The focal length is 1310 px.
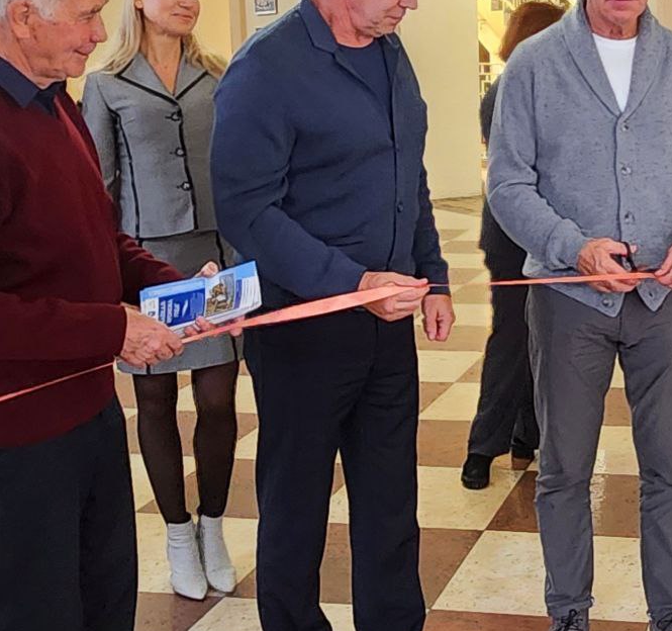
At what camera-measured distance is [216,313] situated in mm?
2404

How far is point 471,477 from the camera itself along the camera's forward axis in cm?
444

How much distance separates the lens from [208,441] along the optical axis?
144 inches

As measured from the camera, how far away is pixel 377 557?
282 centimetres

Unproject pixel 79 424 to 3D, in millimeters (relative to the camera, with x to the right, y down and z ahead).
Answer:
(-433, 184, 2246)

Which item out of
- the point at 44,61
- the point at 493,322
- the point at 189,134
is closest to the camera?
the point at 44,61

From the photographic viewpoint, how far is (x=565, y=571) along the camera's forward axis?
2979 millimetres

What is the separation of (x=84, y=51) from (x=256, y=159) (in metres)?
0.44

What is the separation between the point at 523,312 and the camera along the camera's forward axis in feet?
14.5

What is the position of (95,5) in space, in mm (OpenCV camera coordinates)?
(-385, -497, 2126)

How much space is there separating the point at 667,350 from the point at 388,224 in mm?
682

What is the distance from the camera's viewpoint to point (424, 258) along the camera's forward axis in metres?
2.90

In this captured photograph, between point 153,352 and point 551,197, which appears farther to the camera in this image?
point 551,197

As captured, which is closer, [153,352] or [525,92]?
[153,352]

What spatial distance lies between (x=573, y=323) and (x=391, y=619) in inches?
29.9

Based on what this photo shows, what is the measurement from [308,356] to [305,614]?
547 millimetres

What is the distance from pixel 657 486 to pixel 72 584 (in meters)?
1.35

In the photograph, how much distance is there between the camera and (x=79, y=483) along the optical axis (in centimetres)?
226

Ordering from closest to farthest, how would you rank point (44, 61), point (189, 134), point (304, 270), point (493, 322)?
1. point (44, 61)
2. point (304, 270)
3. point (189, 134)
4. point (493, 322)

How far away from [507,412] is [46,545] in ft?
8.07

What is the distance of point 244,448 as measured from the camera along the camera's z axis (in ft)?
16.9

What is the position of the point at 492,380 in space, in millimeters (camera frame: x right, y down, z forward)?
(538, 224, 4464)

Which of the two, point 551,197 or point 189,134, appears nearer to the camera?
point 551,197
